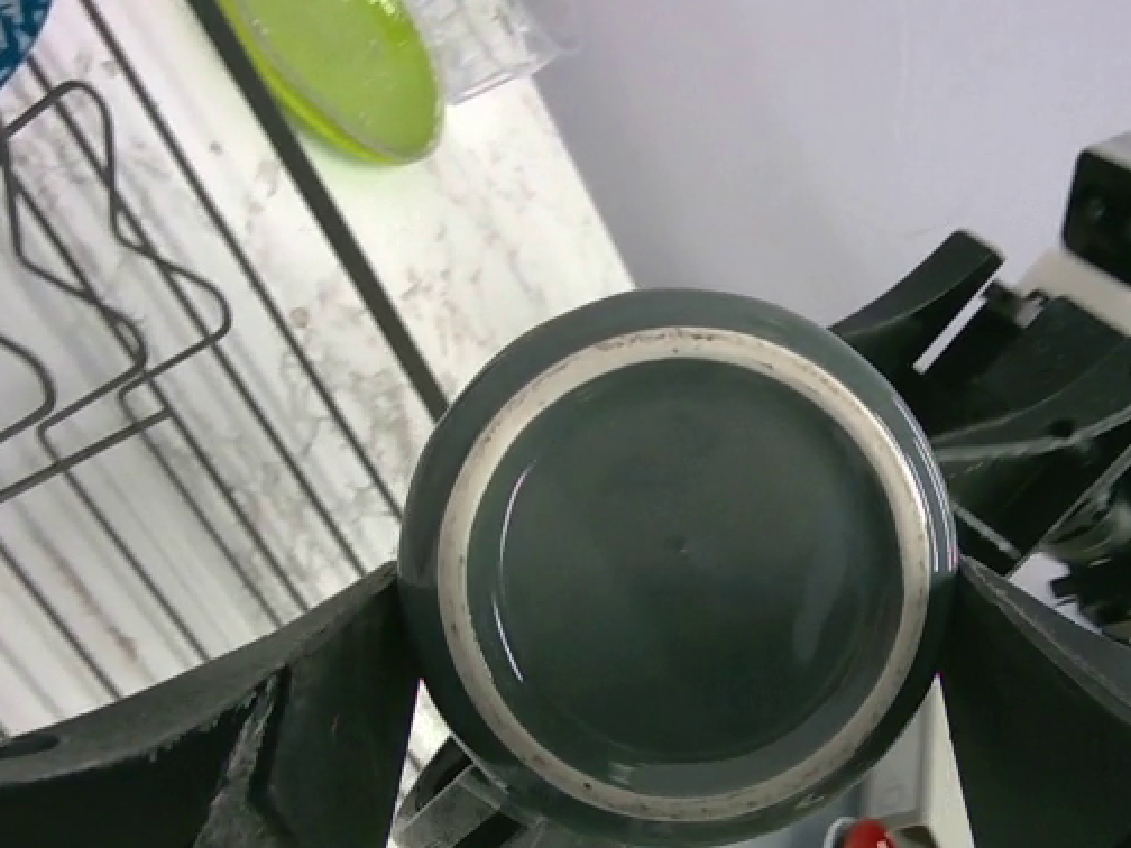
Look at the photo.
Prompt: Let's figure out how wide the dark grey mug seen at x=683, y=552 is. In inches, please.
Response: Around 3.0 in

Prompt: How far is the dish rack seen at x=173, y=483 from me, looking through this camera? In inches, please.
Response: Around 13.1 in

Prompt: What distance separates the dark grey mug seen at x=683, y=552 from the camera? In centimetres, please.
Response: Around 12.5 cm

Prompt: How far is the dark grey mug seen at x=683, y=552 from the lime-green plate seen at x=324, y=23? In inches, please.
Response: Around 18.5 in

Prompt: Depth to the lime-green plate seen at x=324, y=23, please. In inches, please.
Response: Around 18.5 in

